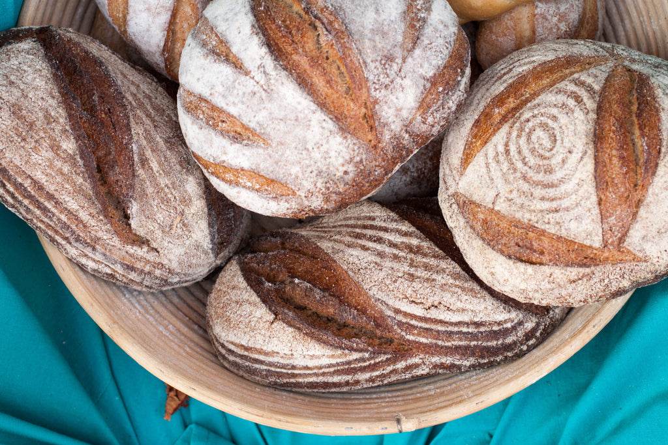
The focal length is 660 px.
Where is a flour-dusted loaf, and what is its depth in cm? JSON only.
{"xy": [364, 304], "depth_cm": 47.5}
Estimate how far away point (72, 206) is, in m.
0.455
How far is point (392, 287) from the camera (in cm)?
47.3
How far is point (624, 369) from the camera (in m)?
0.497
